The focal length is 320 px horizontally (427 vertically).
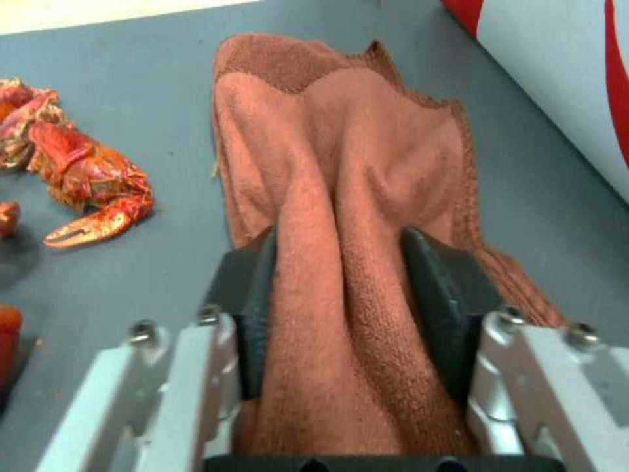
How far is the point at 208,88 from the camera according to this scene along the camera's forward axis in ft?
0.737

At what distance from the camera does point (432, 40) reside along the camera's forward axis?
9.45 inches

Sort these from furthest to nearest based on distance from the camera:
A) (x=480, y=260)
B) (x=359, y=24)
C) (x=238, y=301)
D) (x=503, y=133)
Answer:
(x=359, y=24), (x=503, y=133), (x=480, y=260), (x=238, y=301)

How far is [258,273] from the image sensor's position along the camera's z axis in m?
0.102

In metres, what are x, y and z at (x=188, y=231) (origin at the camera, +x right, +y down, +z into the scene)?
(-0.061, -0.003, 0.153)

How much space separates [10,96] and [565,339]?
29.2cm

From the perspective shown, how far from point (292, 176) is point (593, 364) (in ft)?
0.339

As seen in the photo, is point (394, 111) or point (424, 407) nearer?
point (424, 407)

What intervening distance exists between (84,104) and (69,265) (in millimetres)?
121

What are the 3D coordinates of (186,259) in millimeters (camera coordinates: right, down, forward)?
(-58, 7, 144)

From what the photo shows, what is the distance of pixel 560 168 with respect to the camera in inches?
6.18

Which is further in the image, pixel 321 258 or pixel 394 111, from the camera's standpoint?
pixel 394 111

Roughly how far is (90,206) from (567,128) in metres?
0.242

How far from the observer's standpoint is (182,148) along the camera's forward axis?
18.9cm

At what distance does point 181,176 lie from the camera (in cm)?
17.5

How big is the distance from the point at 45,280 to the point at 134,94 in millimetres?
124

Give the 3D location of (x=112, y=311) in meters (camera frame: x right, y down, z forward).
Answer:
(-0.084, 0.022, 0.131)

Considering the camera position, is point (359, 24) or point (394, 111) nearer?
point (394, 111)

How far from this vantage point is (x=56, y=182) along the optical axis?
0.149 meters

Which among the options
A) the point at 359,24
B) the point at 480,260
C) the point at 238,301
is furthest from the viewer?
the point at 359,24

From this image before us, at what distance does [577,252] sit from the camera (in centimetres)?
13.1

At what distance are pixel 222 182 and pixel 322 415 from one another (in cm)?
11.3

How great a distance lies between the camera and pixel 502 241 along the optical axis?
0.137 meters
